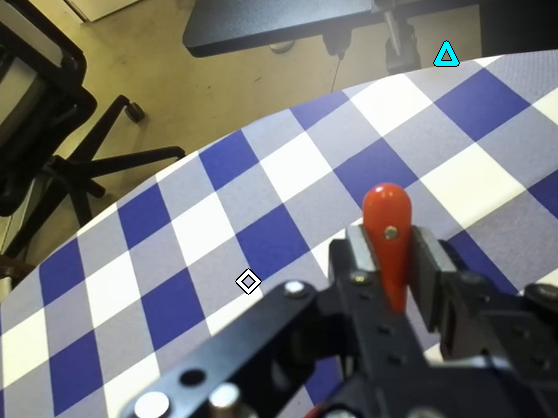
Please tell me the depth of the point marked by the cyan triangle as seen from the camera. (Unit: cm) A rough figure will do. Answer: 111
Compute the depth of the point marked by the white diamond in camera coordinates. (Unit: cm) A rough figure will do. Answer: 29
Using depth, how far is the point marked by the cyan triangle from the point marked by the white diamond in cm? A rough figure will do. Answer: 103
